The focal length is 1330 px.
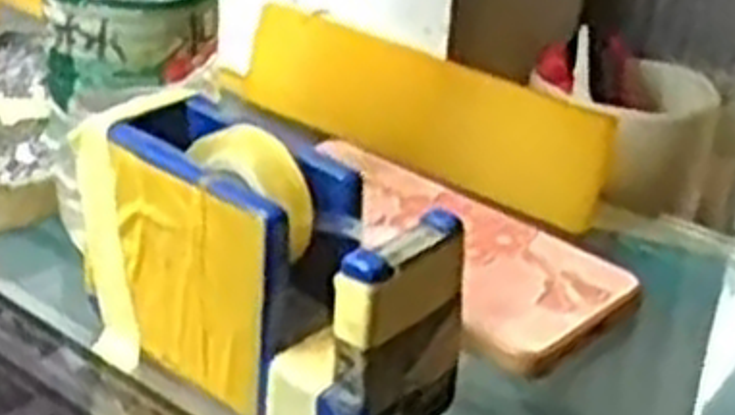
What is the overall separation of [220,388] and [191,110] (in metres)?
0.096

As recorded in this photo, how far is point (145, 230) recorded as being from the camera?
0.439 metres

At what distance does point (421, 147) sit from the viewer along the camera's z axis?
0.618 meters

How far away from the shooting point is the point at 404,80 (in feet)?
2.013

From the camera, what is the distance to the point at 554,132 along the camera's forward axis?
1.884 feet

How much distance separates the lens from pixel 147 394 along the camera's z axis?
1.463 feet

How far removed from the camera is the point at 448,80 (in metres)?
0.601

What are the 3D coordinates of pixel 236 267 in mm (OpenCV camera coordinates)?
(-41, 19, 413)

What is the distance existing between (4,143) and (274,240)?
229 millimetres

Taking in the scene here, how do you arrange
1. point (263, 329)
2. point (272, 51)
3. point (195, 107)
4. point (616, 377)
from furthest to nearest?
point (616, 377) → point (272, 51) → point (195, 107) → point (263, 329)

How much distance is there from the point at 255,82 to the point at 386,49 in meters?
0.076

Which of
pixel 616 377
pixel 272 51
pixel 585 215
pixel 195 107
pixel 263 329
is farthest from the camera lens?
pixel 616 377

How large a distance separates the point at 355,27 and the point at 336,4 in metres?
0.017

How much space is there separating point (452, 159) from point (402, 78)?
0.144 feet

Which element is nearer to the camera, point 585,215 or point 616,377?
point 585,215

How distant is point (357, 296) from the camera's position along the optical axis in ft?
1.247

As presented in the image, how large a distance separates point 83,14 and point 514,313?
189 mm

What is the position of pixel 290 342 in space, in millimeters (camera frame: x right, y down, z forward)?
(-25, 43, 428)

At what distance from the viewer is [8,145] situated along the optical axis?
22.95 inches

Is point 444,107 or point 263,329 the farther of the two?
point 444,107

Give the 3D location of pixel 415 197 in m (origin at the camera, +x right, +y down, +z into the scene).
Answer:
(0.020, -0.004, 0.560)

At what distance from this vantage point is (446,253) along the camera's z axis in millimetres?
402
